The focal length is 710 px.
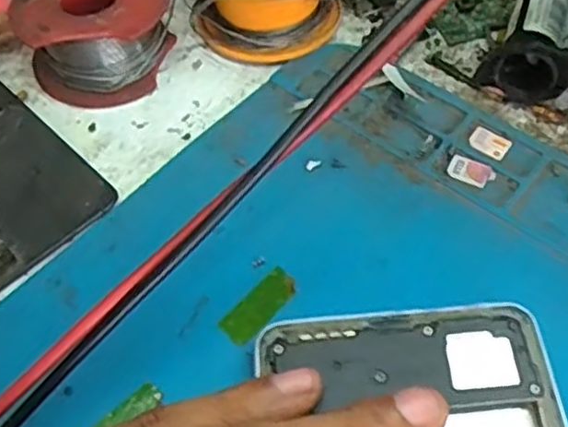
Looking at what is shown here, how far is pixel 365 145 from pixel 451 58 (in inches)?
2.09

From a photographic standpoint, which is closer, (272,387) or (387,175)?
(272,387)

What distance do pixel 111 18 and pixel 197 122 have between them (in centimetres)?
4.3

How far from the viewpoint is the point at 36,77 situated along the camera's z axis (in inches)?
9.95

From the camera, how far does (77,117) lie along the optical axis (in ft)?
0.793

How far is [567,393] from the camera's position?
174 millimetres

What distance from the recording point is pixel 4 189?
8.96 inches

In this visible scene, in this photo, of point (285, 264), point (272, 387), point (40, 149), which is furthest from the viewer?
point (40, 149)

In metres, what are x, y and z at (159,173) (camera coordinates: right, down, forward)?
(-0.039, -0.013, 0.226)

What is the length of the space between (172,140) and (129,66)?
0.033 metres

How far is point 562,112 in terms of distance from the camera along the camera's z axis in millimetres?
232

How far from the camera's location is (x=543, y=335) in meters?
0.182

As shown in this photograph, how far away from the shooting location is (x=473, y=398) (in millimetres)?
170

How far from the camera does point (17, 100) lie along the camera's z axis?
0.807ft

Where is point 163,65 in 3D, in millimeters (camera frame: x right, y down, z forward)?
(-42, -53, 252)

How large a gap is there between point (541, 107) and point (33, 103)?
172 millimetres

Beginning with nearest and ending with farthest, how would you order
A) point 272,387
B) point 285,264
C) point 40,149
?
point 272,387 < point 285,264 < point 40,149

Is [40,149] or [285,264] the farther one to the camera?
[40,149]

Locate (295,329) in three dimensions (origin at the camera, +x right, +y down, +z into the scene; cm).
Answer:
(0.3, 3.0, 18.3)

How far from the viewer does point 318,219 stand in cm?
21.3

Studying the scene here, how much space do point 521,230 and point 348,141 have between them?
0.199ft

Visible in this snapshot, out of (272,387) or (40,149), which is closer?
(272,387)

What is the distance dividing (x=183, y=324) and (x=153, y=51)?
4.09 inches
